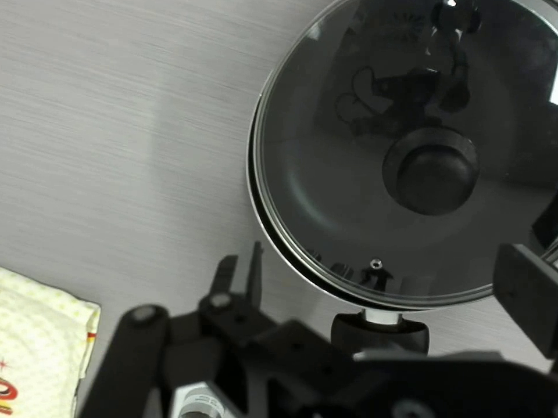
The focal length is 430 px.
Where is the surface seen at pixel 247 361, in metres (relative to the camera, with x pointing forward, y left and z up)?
(0.100, 0.007, -0.036)

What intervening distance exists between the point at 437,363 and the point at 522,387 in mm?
17

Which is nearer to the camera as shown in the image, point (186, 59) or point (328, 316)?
point (186, 59)

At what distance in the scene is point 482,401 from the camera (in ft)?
0.278

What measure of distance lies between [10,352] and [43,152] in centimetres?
25.2

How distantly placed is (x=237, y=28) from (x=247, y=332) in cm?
34.4

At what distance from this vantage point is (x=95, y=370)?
1.732 feet

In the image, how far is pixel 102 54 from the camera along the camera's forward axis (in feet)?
1.336

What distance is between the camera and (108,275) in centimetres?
48.6

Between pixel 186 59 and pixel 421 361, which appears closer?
pixel 421 361

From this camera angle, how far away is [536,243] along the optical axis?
0.323 meters

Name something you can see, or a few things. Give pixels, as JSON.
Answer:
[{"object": "lid", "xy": [331, 186]}, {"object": "pot handle", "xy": [379, 334]}]

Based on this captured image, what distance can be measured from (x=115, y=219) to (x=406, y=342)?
0.316m

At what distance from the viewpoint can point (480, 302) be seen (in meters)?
0.446

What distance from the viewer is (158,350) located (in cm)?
9.9

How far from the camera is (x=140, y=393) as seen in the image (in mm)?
86

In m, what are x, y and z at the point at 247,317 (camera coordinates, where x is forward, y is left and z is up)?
(0.110, 0.008, -0.028)

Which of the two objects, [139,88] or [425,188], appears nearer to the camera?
[425,188]
